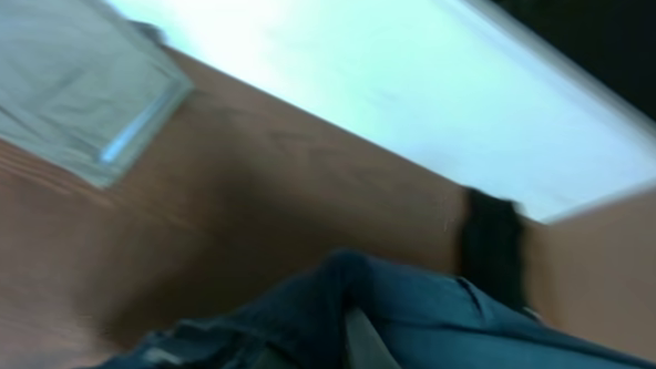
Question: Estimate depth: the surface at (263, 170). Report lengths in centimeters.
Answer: 69.7 cm

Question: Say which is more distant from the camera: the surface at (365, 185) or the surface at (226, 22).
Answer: the surface at (365, 185)

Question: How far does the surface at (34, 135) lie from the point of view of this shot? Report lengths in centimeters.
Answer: 49.8 cm

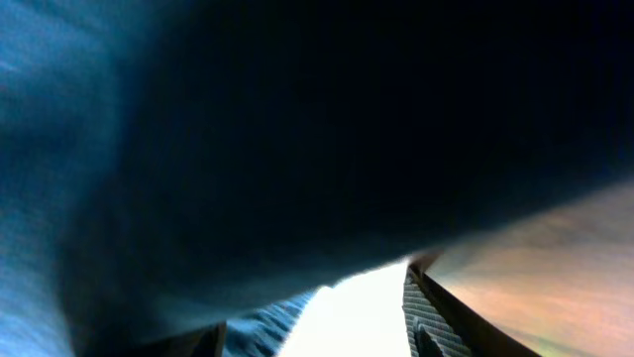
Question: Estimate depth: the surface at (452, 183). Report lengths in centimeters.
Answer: 6.3 cm

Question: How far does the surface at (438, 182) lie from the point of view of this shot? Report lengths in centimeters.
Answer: 6.3 cm

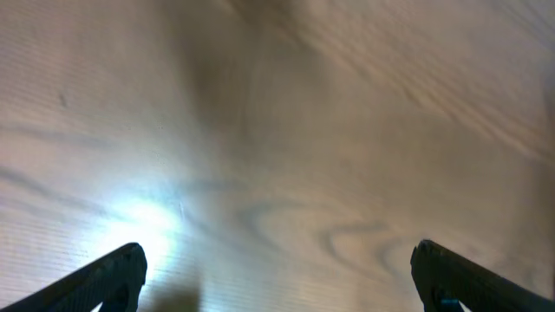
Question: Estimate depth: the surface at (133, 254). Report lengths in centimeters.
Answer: 8.7 cm

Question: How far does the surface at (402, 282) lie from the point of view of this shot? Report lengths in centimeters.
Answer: 42.5 cm

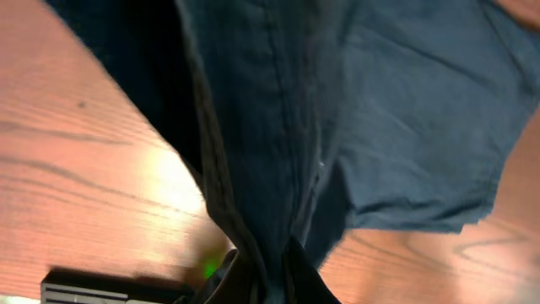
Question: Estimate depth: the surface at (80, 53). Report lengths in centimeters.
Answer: 25.8 cm

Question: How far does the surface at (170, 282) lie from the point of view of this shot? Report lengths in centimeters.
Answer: 38.1 cm

